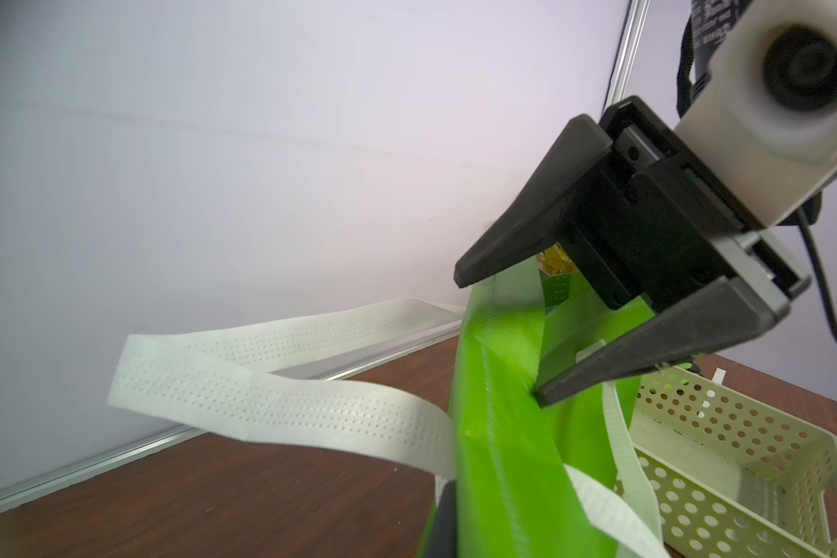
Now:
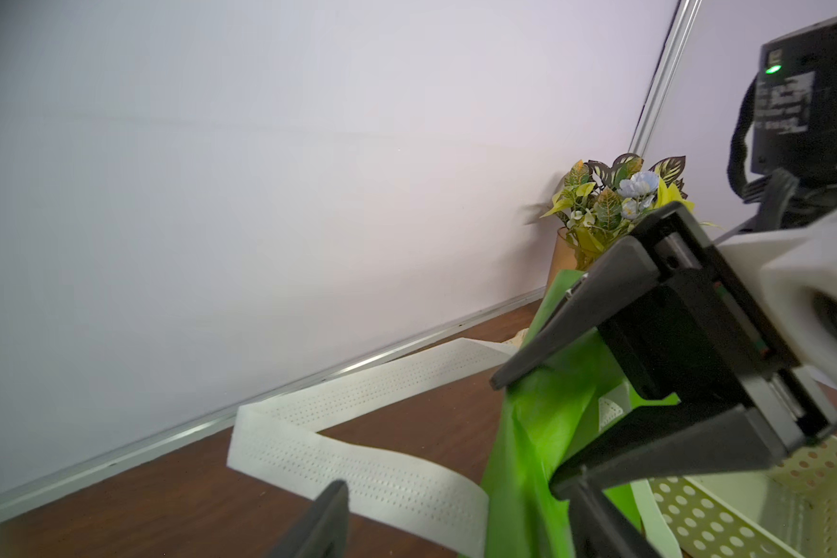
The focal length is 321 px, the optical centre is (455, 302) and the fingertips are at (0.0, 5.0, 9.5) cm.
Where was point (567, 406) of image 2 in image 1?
[522, 323]
